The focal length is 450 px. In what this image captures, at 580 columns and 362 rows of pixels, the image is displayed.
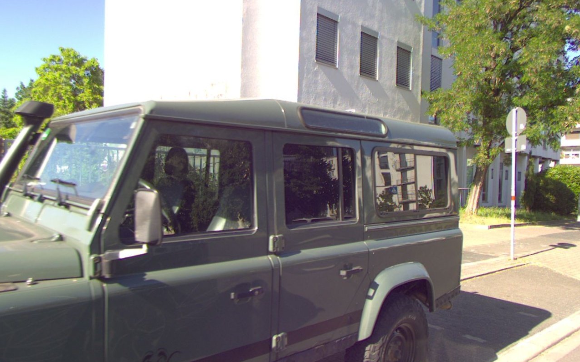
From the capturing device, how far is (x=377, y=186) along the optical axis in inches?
119

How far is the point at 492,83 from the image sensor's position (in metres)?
18.4

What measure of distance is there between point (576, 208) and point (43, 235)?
28.7 metres

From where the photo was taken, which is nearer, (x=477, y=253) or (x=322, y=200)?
(x=322, y=200)

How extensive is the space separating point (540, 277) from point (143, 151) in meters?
8.28

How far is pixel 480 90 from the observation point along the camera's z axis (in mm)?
17682

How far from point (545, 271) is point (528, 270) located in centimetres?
29

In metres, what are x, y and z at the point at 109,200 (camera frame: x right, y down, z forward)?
(-0.71, 0.07, 1.72)

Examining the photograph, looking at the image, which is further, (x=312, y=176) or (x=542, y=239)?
(x=542, y=239)

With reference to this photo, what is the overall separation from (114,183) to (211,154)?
0.48m

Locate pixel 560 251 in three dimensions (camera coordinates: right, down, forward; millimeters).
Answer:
(6586, 1675, 11585)

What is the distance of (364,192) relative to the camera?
2.95 metres

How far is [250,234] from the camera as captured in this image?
11.4 feet

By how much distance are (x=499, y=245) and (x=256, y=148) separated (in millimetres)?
11449

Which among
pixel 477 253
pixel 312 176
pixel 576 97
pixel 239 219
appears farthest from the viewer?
pixel 576 97

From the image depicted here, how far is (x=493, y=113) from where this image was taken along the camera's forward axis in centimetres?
1861

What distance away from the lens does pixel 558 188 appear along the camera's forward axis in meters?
25.5

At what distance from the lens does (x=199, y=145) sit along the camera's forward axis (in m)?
2.08

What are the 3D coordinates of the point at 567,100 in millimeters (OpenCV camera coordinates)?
(8891, -2485, 15404)

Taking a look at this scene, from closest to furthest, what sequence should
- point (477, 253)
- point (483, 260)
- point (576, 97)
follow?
1. point (483, 260)
2. point (477, 253)
3. point (576, 97)

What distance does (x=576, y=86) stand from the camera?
1549 cm

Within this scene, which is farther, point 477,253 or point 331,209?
point 477,253

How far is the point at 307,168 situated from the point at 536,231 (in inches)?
629
